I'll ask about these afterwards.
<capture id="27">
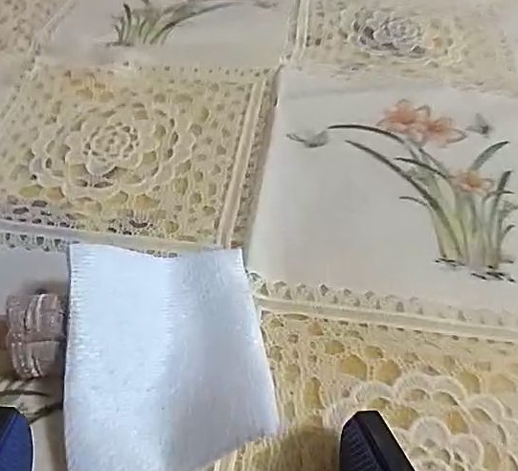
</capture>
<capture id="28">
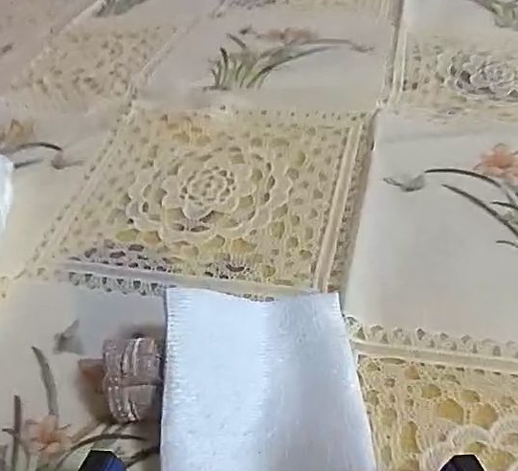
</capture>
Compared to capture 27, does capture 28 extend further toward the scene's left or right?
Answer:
left
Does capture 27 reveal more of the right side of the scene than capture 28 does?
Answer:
yes
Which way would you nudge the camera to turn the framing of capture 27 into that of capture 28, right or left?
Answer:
left
